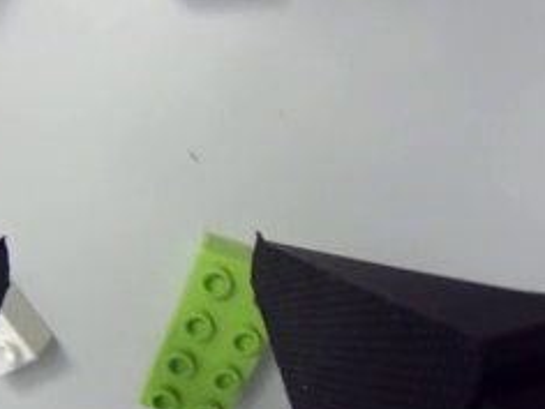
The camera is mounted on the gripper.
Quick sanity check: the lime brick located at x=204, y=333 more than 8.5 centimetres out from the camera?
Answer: yes
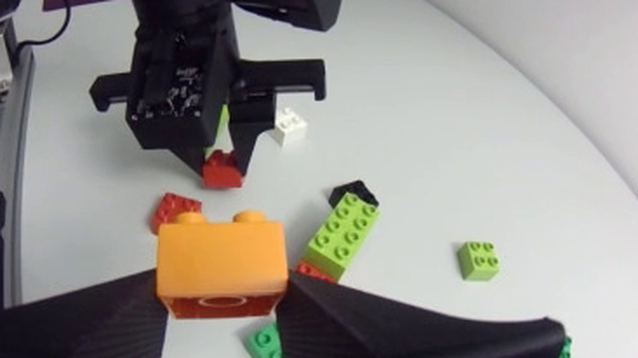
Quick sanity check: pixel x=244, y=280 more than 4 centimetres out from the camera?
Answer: yes
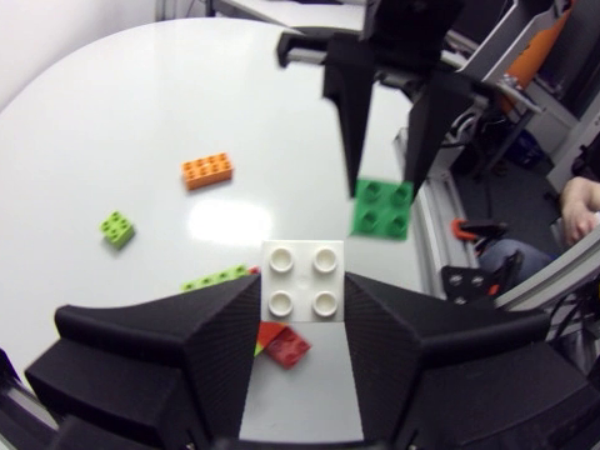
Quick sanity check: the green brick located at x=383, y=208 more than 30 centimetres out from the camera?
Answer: no
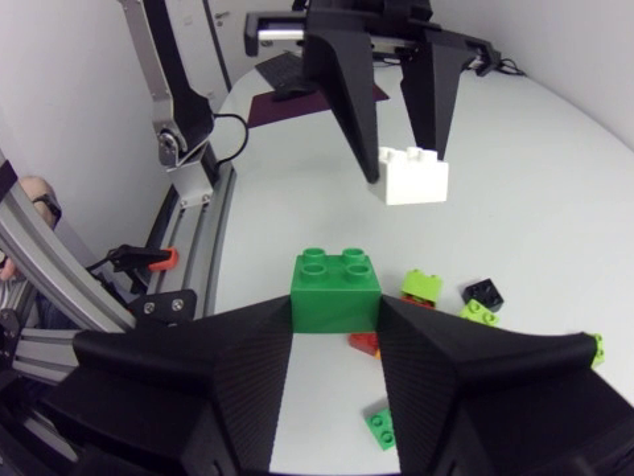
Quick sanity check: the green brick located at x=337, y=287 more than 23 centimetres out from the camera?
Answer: no
